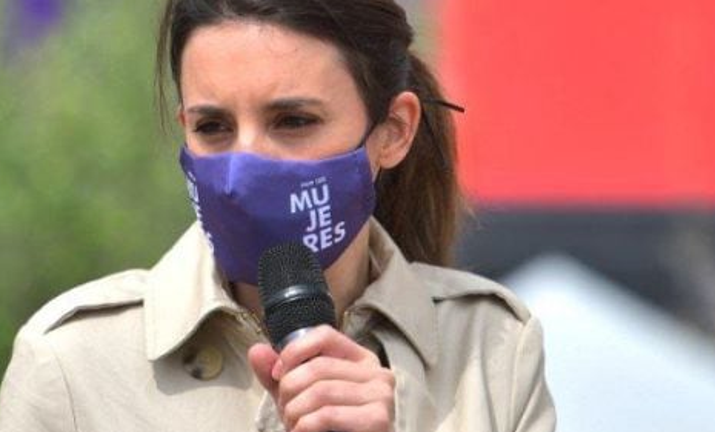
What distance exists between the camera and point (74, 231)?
23579mm

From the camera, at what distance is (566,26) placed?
35.8 meters

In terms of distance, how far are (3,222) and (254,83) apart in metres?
17.9

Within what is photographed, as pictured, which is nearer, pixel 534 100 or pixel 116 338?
pixel 116 338

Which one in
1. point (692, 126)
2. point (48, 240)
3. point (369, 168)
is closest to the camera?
point (369, 168)

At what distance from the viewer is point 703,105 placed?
3558cm

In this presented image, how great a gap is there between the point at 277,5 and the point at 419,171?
0.67 metres

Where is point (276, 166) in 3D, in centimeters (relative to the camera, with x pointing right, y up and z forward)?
(-8, 5, 545)

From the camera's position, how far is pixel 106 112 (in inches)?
946

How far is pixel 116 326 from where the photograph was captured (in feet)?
19.1

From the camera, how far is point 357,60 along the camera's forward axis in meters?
5.71

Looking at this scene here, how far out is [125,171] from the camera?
23.8 meters

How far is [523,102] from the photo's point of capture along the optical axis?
35654 millimetres

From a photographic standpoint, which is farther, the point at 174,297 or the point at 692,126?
the point at 692,126

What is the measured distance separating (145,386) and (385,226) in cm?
61

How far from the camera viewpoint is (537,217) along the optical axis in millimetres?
38307

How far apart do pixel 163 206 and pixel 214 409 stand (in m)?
18.1

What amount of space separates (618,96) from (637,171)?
48cm

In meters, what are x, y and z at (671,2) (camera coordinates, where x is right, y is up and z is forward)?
(1.93, 1.32, 35.80)

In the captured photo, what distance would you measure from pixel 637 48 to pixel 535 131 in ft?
2.90

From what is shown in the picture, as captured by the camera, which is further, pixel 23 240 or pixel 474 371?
pixel 23 240

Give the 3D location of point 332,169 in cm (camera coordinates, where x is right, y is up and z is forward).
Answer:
(-2, 4, 554)

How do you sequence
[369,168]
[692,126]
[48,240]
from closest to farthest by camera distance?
[369,168] < [48,240] < [692,126]
